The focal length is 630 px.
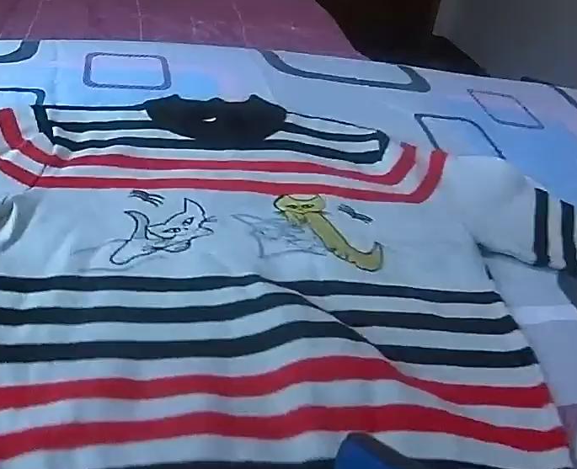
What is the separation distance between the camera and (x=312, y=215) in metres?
0.543

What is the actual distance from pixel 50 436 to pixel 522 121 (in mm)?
803

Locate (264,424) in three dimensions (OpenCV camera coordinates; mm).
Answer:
(-11, 107, 345)

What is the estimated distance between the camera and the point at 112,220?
0.476 metres

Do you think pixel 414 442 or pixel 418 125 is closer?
pixel 414 442

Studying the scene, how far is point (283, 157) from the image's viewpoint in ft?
2.018

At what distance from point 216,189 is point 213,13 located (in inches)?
51.82

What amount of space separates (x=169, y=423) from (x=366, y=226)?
0.274 meters

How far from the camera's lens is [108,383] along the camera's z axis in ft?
1.134

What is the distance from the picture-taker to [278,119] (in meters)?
0.679

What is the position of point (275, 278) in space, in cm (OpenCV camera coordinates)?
(-1.0, 3.2, 46.4)

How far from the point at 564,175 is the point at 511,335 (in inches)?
15.26

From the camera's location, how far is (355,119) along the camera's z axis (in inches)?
29.62

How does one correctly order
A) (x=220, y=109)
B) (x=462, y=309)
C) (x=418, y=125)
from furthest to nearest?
(x=418, y=125) → (x=220, y=109) → (x=462, y=309)

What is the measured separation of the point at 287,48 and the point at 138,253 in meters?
1.236

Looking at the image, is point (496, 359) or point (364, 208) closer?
point (496, 359)

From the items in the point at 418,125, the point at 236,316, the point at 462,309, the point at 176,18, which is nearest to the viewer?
the point at 236,316

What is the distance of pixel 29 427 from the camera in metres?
0.307

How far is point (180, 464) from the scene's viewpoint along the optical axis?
1.024 feet

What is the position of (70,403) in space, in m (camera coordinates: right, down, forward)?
(-0.121, 0.096, 0.327)

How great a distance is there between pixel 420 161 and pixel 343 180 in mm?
123

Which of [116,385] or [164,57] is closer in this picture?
[116,385]

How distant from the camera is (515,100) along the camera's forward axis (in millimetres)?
946
